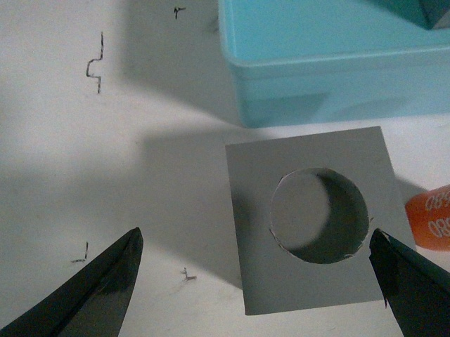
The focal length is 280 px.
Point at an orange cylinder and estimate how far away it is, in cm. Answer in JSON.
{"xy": [427, 208], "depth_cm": 19.4}
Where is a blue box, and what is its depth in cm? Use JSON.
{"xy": [310, 61], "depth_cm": 14.7}
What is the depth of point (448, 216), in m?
0.173
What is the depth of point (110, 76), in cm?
27.7
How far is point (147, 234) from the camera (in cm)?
23.3
